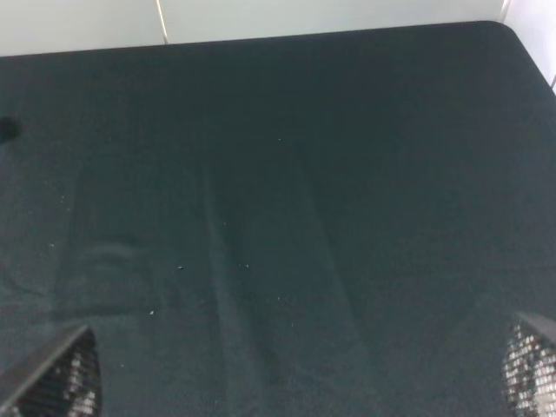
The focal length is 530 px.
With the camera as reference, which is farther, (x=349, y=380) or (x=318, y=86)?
(x=318, y=86)

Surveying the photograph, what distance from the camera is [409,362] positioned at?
37.9cm

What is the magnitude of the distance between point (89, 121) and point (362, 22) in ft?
1.097

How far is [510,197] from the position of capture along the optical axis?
472mm

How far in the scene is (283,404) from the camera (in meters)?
0.362

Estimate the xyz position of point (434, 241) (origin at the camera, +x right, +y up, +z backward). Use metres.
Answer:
(0.130, -0.026, -0.445)

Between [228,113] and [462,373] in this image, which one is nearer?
[462,373]

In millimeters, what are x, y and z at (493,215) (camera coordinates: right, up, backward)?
(184, -5, -460)

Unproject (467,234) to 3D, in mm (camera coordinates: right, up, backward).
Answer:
(158, -21, -448)

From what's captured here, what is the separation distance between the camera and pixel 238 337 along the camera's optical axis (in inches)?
15.50

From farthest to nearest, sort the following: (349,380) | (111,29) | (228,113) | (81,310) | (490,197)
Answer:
(111,29), (228,113), (490,197), (81,310), (349,380)

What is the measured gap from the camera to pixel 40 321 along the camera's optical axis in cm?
40.7

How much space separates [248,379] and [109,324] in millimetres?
116

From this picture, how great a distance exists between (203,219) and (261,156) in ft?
0.299

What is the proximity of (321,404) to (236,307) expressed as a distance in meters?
0.097

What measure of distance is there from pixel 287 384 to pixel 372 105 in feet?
1.022

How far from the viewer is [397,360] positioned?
14.96 inches

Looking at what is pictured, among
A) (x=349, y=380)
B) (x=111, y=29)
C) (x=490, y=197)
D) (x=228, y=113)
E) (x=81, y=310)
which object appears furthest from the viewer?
(x=111, y=29)

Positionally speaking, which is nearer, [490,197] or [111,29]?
[490,197]

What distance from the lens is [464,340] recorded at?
388mm

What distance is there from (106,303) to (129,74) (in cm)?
29.7

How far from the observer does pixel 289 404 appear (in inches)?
14.26

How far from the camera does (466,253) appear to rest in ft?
1.432
